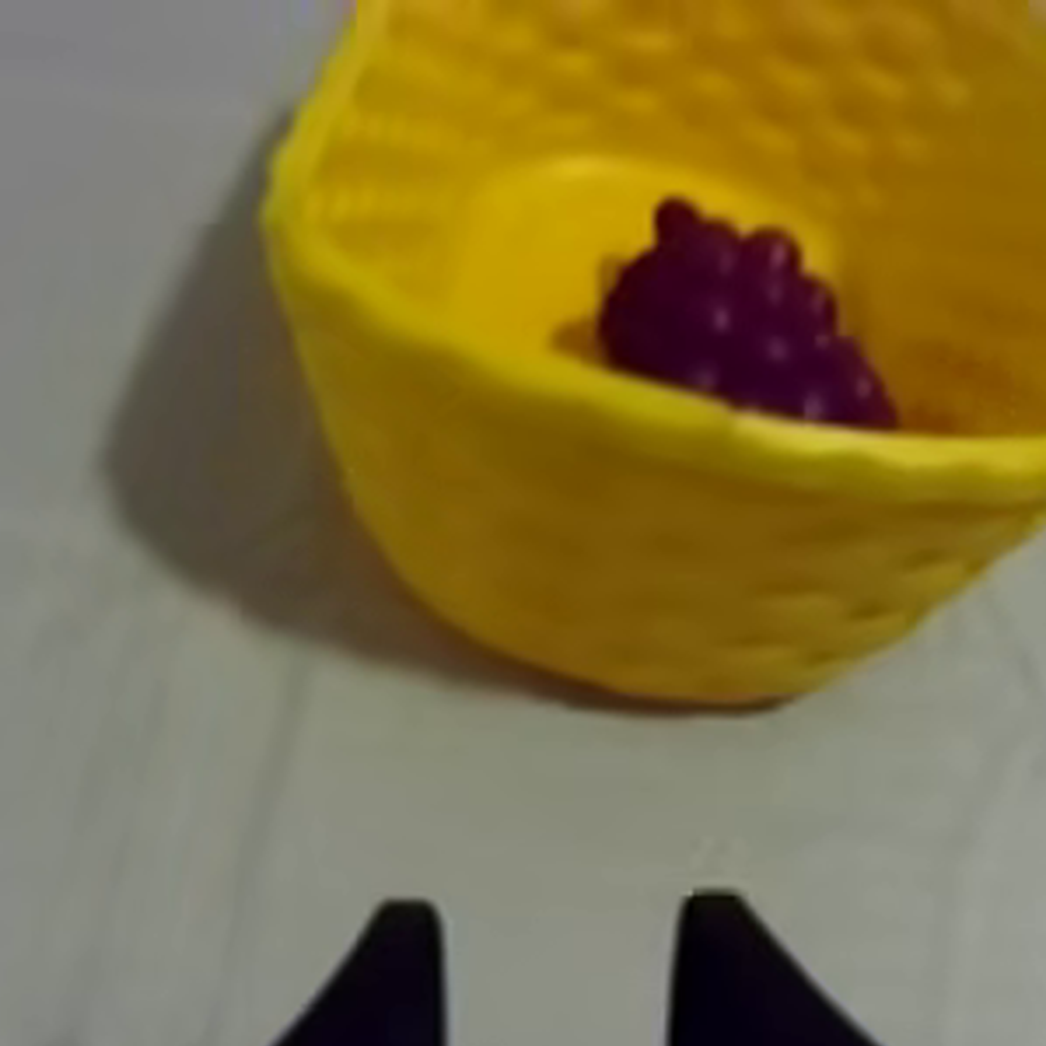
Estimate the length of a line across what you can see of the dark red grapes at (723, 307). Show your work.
True size ≈ 7.1 cm
Edge pixels: (616, 273), (866, 353)
Size in the image = √((866 - 616)² + (353 - 273)²) = 262 px
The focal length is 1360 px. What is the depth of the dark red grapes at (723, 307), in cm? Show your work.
Distance from the camera = focal length · true size / size in the image = 1360 · 7.1 / 262 = 36.9 cm
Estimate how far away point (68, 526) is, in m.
0.341
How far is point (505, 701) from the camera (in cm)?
33.0
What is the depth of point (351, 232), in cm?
31.5
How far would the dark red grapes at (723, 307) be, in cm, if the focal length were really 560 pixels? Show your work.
Distance from the camera = focal length · true size / size in the image = 560 · 7.1 / 262 = 15.2 cm
